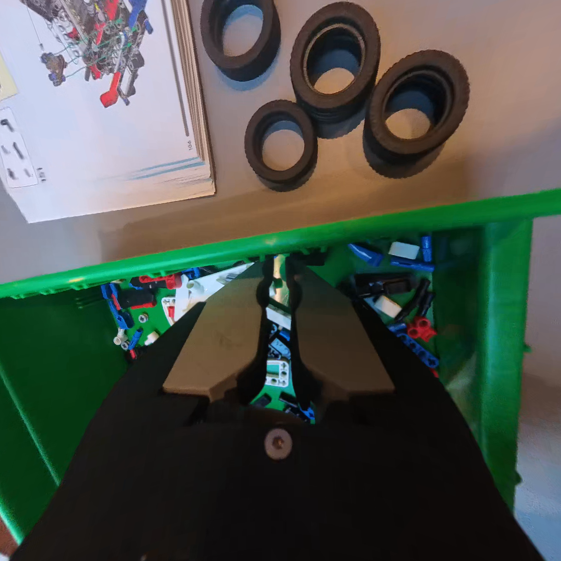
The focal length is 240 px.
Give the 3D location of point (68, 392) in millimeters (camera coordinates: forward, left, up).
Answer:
(180, 162, -86)

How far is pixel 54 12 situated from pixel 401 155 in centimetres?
22.7

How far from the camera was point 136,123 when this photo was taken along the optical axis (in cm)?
15.5

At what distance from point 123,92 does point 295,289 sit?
0.553ft

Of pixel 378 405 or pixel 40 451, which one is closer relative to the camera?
pixel 378 405

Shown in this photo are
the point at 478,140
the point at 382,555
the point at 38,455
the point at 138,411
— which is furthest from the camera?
the point at 38,455

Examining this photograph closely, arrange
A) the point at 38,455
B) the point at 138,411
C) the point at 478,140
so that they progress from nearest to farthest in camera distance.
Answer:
the point at 138,411 → the point at 478,140 → the point at 38,455

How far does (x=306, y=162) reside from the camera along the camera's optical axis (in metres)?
0.134

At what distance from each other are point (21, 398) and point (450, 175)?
302 mm

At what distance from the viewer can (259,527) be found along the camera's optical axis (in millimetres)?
40

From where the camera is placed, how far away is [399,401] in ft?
0.203

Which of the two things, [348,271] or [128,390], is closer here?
[128,390]

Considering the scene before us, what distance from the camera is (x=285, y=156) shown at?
0.489 ft

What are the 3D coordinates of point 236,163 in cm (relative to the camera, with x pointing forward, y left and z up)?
(15.8, 3.0, 7.8)

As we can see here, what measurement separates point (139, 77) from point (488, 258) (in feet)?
0.692

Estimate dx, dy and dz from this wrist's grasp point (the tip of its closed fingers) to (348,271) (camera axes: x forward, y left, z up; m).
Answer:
(0.004, -0.045, -0.009)

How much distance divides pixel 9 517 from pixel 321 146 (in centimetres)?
30.0

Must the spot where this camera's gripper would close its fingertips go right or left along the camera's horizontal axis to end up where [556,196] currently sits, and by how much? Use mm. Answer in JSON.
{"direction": "right", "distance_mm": 57}

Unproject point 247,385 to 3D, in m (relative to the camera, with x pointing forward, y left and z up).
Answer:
(0.071, 0.010, -0.032)

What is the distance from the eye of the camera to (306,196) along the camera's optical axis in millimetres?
153

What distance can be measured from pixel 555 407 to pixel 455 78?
0.204 m

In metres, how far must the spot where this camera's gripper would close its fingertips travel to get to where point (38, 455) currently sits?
0.214

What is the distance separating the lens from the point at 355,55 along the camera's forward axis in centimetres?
12.4

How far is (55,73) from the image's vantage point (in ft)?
0.521

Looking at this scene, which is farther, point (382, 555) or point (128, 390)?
point (128, 390)

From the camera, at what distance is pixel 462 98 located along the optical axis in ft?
0.344

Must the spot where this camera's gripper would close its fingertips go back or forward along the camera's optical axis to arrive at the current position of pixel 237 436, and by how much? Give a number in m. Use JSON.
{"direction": "back", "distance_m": 0.101}
